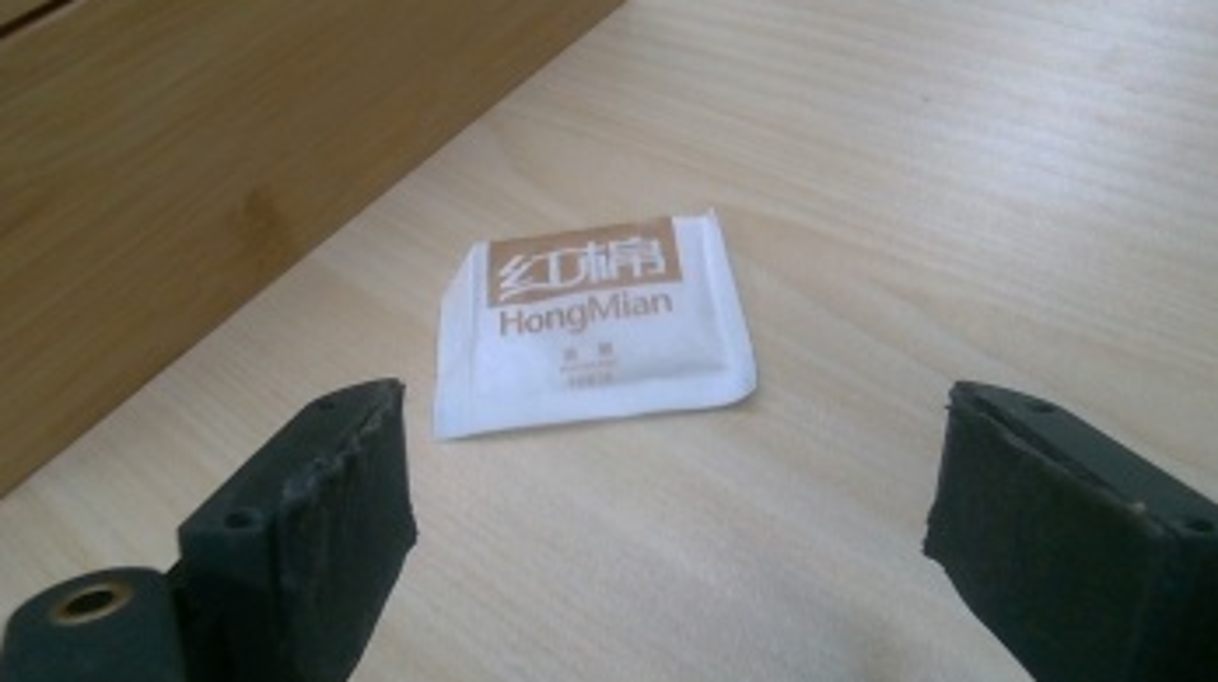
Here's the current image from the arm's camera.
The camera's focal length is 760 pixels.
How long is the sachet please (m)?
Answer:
0.068 m
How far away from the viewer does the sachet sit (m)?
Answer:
0.164 m
